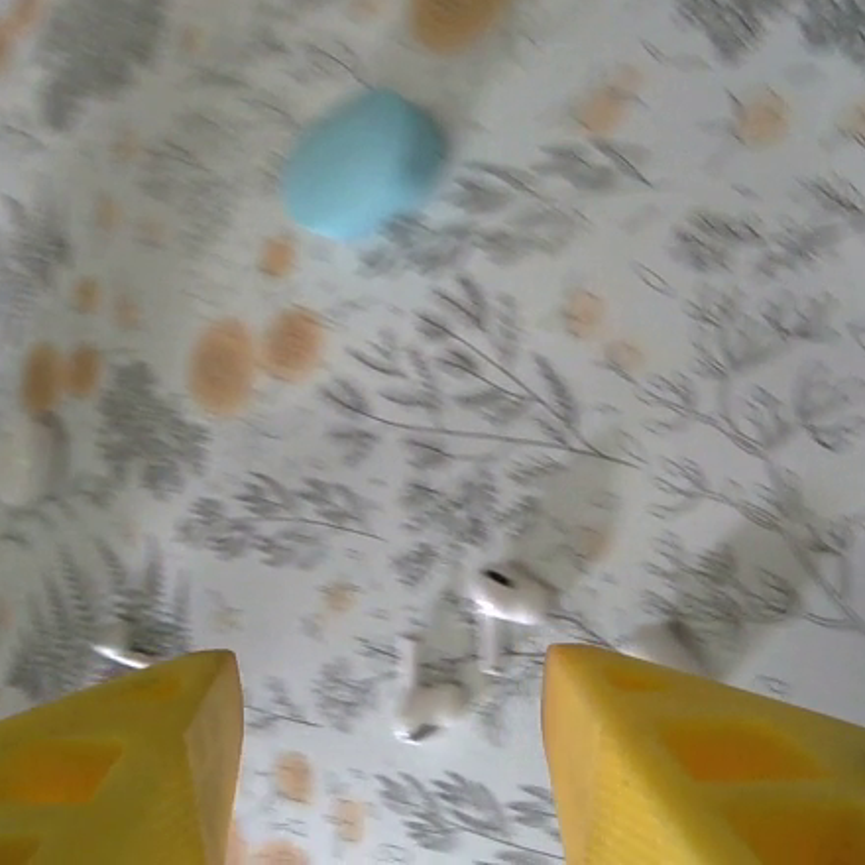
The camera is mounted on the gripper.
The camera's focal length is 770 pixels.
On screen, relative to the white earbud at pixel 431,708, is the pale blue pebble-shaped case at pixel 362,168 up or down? up
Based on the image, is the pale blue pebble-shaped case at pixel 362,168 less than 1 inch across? no
